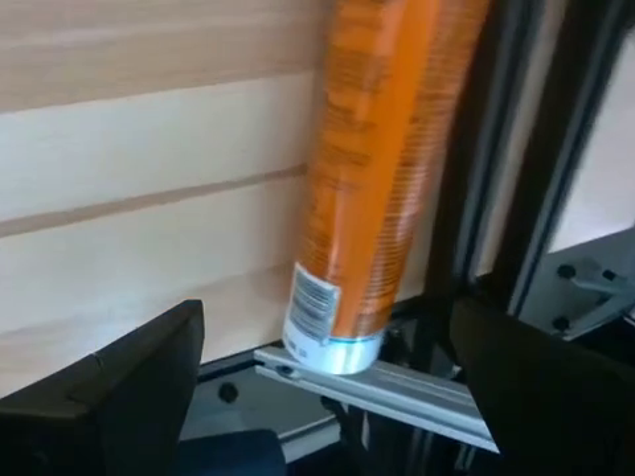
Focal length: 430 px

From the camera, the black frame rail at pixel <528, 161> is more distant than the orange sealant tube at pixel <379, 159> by 3.9 inches.
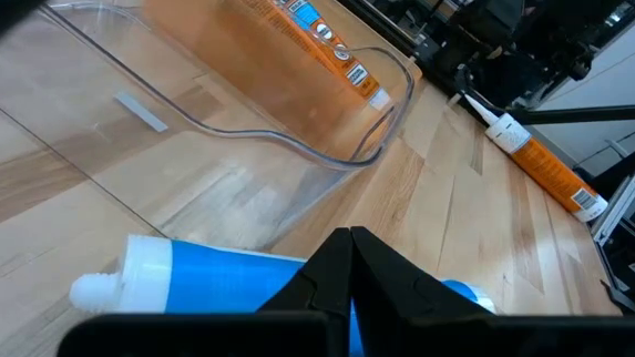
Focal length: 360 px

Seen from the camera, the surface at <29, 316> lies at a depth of 5.7 inches.
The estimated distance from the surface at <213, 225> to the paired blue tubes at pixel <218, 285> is 2.9 inches.
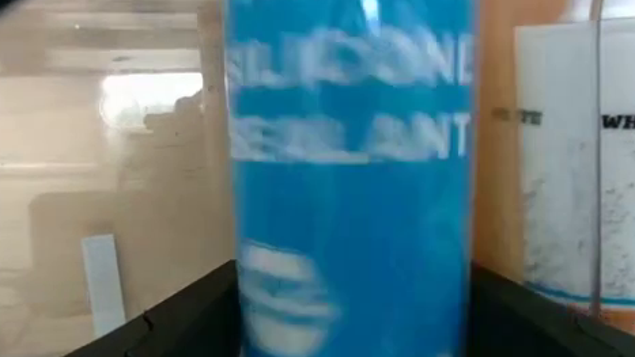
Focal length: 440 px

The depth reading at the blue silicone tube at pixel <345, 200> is 2.8 inches.
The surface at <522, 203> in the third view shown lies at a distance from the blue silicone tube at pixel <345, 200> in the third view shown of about 1.6 inches.
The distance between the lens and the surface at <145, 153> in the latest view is 5.2 inches.
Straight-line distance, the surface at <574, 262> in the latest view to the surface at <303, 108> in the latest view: 2.4 inches.
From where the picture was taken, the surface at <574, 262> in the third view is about 3.3 inches away.
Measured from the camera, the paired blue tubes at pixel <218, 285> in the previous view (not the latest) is 5.9 inches away.
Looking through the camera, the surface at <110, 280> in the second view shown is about 5.5 inches away.
